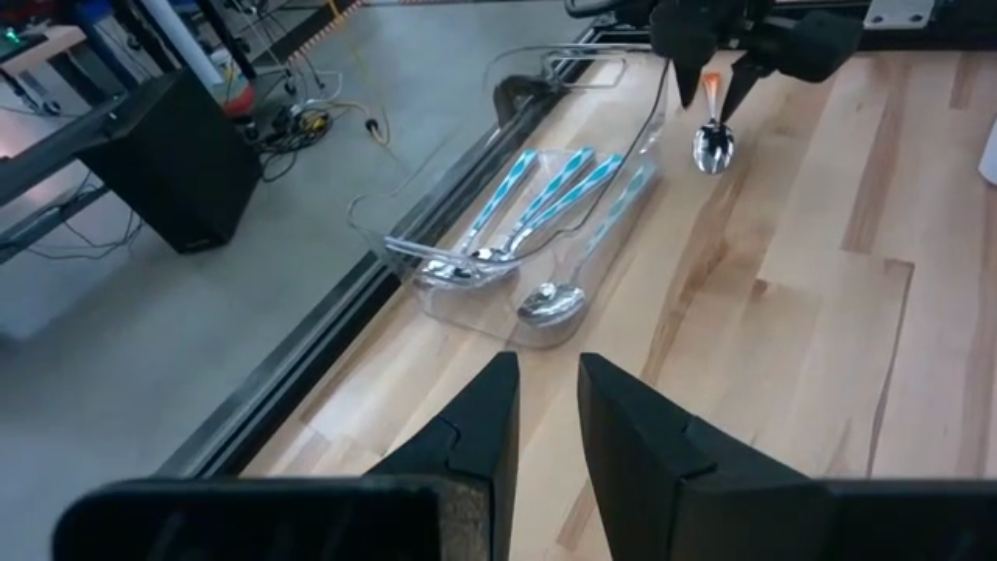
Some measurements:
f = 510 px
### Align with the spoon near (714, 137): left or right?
right

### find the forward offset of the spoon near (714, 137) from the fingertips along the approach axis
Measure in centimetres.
37.1 centimetres

